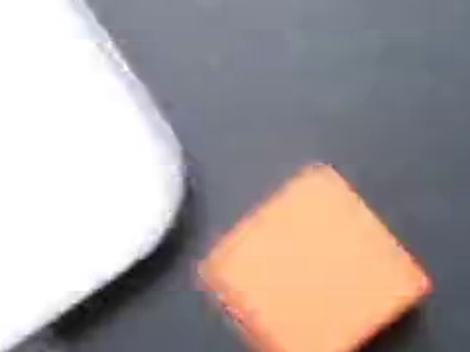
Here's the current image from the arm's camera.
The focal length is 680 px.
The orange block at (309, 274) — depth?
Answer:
roughly 12.3 cm
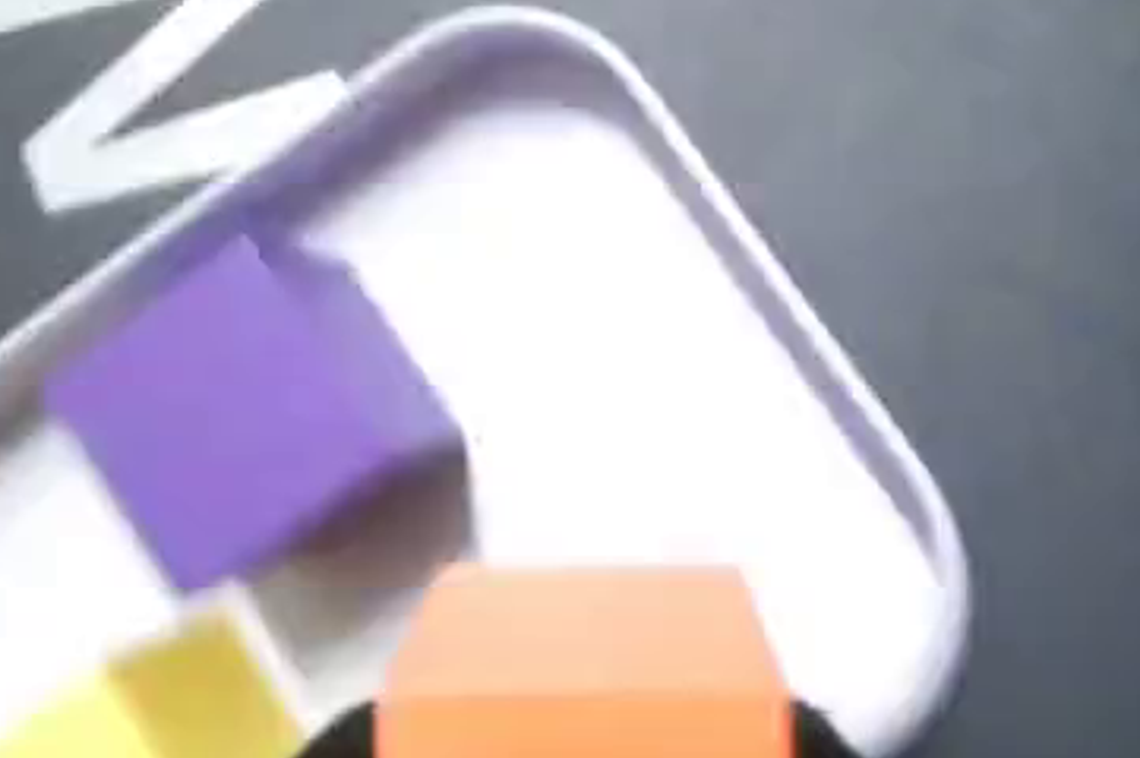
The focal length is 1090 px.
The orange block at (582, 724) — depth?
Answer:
roughly 8.1 cm
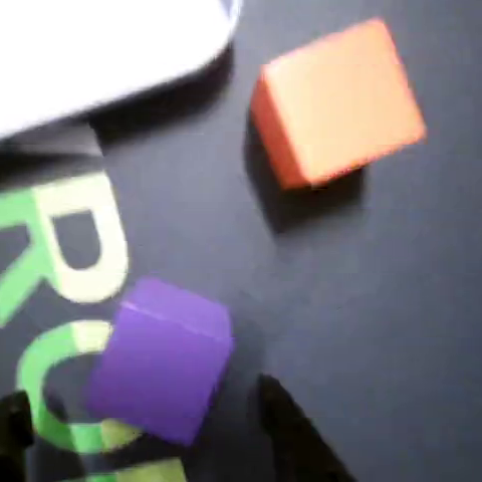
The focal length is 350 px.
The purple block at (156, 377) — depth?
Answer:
roughly 8.9 cm
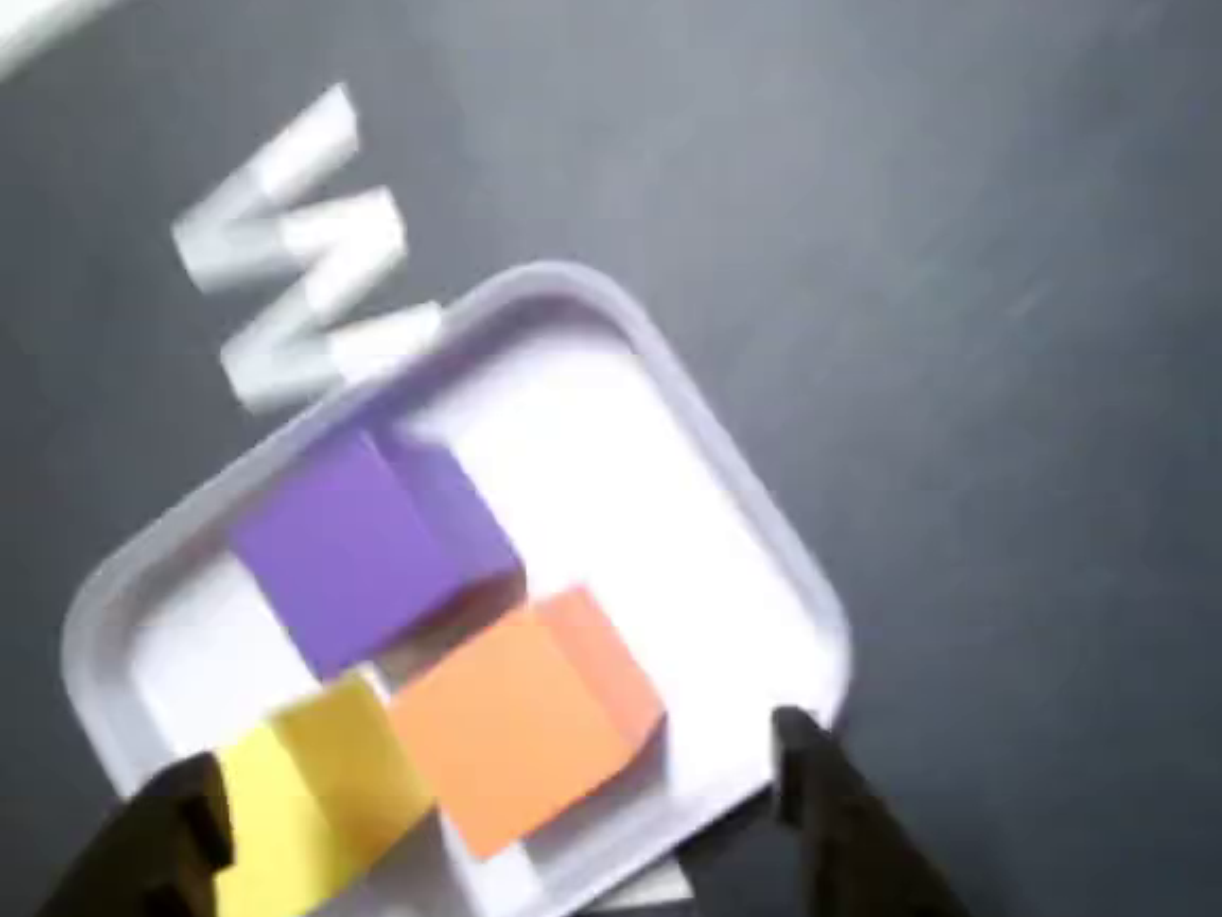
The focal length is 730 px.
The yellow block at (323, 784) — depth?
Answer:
roughly 12.0 cm
